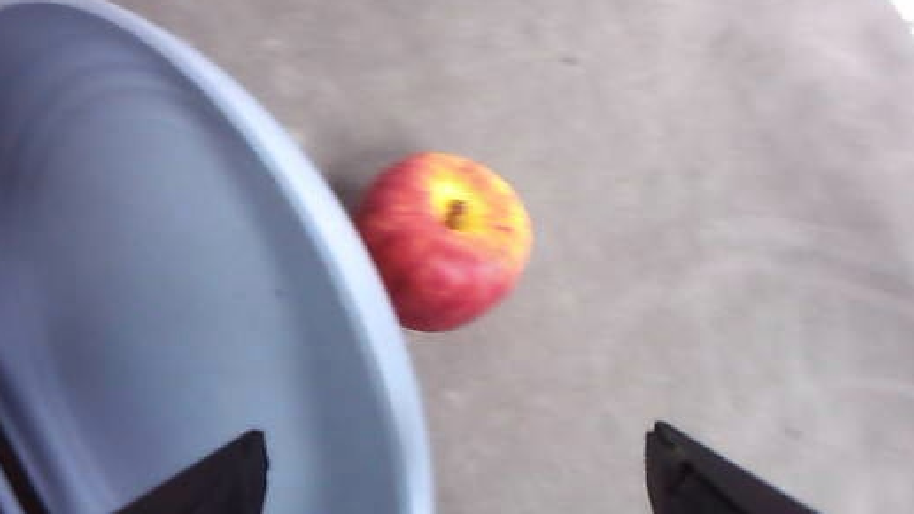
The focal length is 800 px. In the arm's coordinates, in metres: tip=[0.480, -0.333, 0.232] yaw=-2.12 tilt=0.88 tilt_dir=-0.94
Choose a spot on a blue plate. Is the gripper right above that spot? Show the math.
Blue plate: pixel (146, 325)
Spot straight below the gripper: (385, 492)
Gap right in the image ≈ -0.047 m
Gap up in the image ≈ 0.057 m
Image right, in the arm's axes = (cos(yaw), sin(yaw)) = (cos(-2.12), sin(-2.12)) = (-0.522, -0.853)
Image up, in the arm's axes = (-sin(yaw), cos(yaw)) = (0.853, -0.522)
Move = gap right × image right + gap up × image up = -0.047 × (-0.522, -0.853) + 0.057 × (0.853, -0.522) = (0.073, 0.010) m
New position = tip + move = (0.480, -0.333) + (0.073, 0.010) = (0.553, -0.323) m
Distance to move = √(0.073² + 0.010²) = 0.074 m
Lined up (within 0.02 m)? 0.074 ≥ 0.02, so no
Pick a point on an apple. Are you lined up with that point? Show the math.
Apple: pixel (445, 240)
Spot straight below the gripper: (385, 492)
Gap right in the image ≈ 0.061 m
Gap up in the image ≈ 0.126 m
Image right, in the arm's axes = (cos(yaw), sin(yaw)) = (cos(-2.12), sin(-2.12)) = (-0.522, -0.853)
Image up, in the arm's axes = (-sin(yaw), cos(yaw)) = (0.853, -0.522)
Move = gap right × image right + gap up × image up = 0.061 × (-0.522, -0.853) + 0.126 × (0.853, -0.522) = (0.076, -0.118) m
New position = tip + move = (0.480, -0.333) + (0.076, -0.118) = (0.556, -0.451) m
Distance to move = √(0.076² + (-0.118)²) = 0.140 m
Lined up (within 0.02 m)? 0.140 ≥ 0.02, so no
